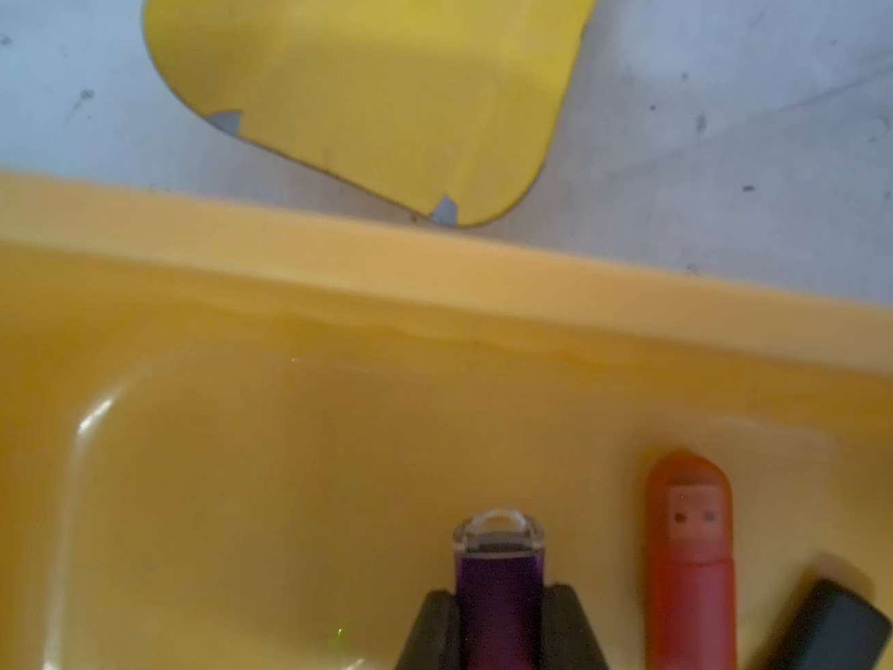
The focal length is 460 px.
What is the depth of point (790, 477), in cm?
10.7
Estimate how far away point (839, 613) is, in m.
0.100
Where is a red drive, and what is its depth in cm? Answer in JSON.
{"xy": [688, 492], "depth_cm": 9.6}
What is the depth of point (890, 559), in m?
0.109
